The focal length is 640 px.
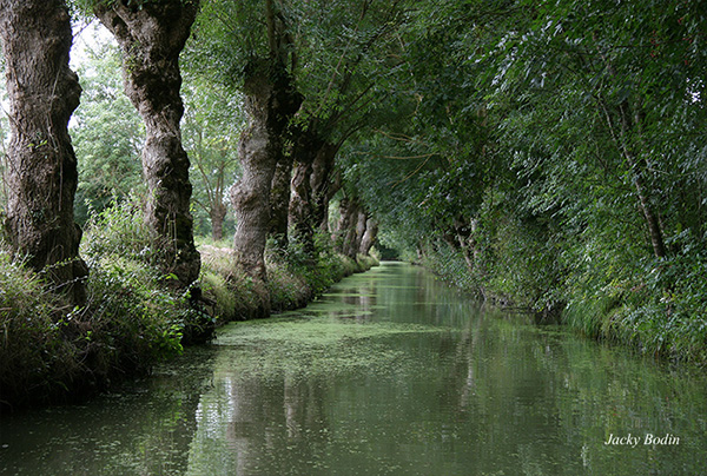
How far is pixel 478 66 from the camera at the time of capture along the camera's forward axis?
23.1 ft

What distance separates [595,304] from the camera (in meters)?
8.72

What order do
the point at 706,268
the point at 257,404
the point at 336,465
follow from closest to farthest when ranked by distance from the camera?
the point at 336,465 → the point at 257,404 → the point at 706,268

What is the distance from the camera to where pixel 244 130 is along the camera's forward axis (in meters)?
11.9

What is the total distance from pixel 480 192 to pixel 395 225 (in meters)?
18.0

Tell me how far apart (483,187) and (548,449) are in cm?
367

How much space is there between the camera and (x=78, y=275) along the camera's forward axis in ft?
16.6

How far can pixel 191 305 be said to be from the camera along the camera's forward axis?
731cm

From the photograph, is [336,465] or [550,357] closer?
[336,465]

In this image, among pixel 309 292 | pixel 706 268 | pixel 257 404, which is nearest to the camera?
pixel 257 404

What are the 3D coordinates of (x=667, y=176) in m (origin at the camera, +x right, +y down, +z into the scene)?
(2.93, -0.58, 6.01)

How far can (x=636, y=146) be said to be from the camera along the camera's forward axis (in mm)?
6559

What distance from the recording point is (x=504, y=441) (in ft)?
12.6

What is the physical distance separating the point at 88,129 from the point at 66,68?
31370 millimetres

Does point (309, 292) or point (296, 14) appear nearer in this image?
point (296, 14)

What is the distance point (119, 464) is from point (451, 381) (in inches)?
124

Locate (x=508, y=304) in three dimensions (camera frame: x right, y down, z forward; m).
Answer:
(3.40, 1.46, 14.12)

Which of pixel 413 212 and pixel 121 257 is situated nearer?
pixel 121 257

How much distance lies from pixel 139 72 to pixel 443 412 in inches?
206

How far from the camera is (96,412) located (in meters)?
4.30

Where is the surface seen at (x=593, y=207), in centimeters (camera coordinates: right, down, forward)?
(264, -33, 708)

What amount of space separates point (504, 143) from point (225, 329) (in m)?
4.53

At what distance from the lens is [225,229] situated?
2064 inches
